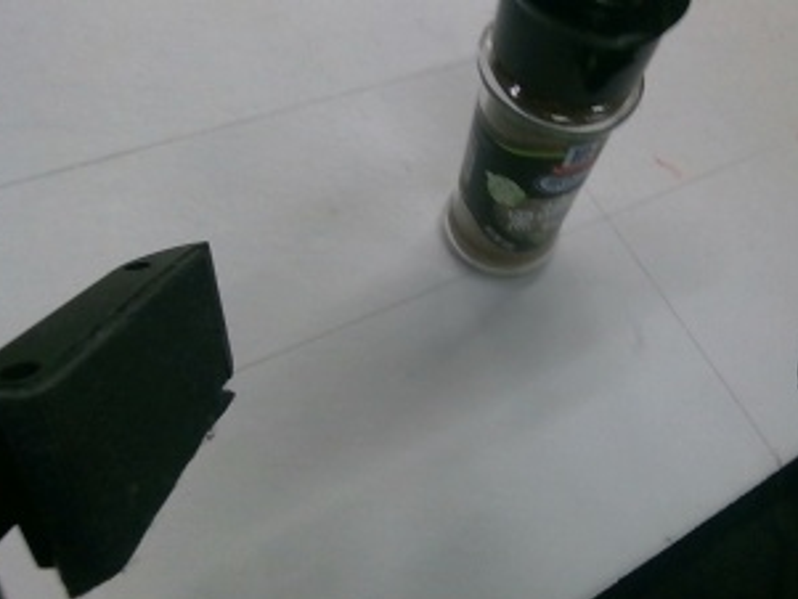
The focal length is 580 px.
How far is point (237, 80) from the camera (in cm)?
21.7
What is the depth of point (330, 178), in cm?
20.5
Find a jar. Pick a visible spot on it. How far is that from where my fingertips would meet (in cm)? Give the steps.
Where the fingertips would meet: pixel (505, 293), depth ≈ 10.8 cm
Jar: pixel (542, 147), depth ≈ 14.5 cm
Ahead = object depth - fingertip depth = 14.5 - 10.8 = 3.7 cm
Right of the fingertips ≈ 1.1 cm
Down from the fingertips ≈ -3.9 cm
Straight-line distance = sqrt(ahead^2 + right^2 + down^2) = sqrt(3.7^2 + 1.1^2 + (-3.9)^2) = 5.5 cm
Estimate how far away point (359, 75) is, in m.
0.228
